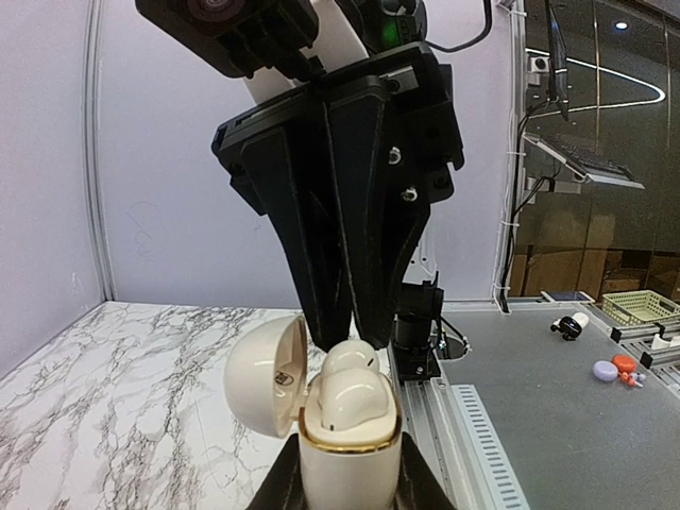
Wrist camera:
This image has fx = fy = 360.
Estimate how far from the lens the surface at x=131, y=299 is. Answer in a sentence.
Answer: Its depth is about 85.0 cm.
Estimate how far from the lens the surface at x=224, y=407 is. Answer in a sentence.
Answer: Its depth is about 45.9 cm.
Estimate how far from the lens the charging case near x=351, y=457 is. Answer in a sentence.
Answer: Its depth is about 6.0 cm.
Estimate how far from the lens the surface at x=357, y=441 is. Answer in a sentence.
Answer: Its depth is about 6.1 cm.
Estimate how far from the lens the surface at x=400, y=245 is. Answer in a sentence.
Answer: Its depth is about 13.7 cm.
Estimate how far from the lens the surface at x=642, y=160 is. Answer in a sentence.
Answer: Its depth is about 224.6 cm.
